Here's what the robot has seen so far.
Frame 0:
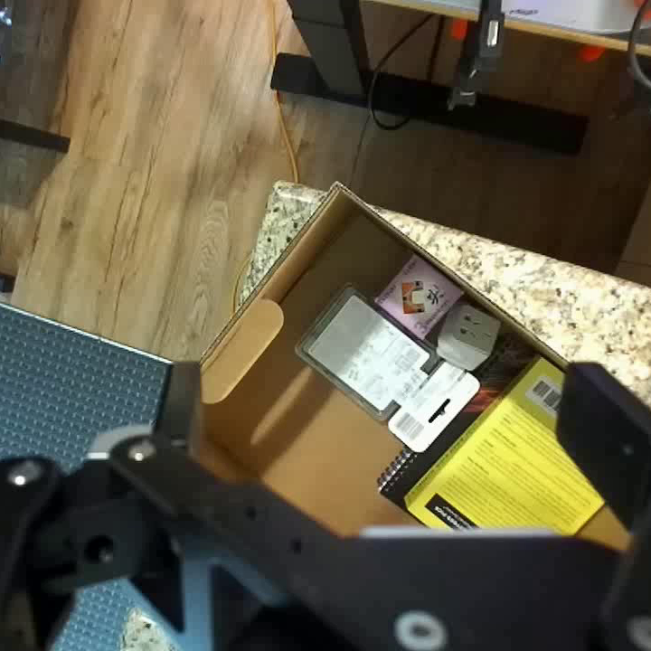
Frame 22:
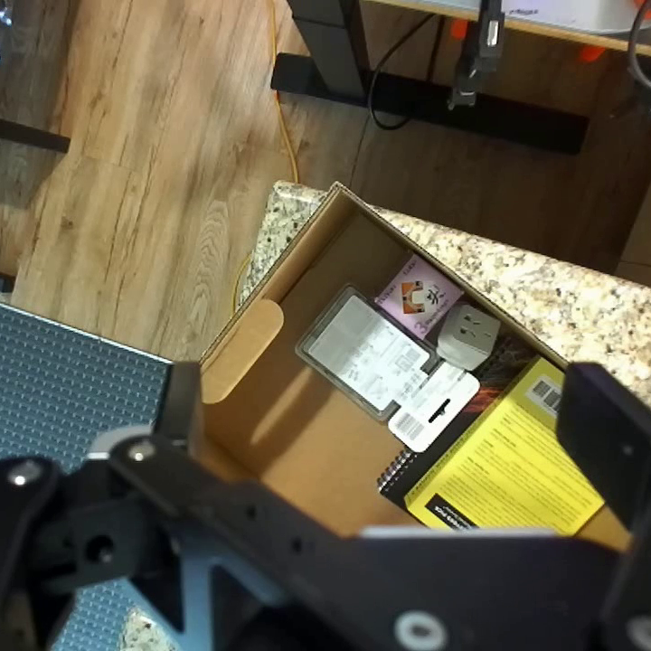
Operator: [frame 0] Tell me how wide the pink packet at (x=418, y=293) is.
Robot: The breadth of the pink packet at (x=418, y=293) is about 6.0 centimetres.
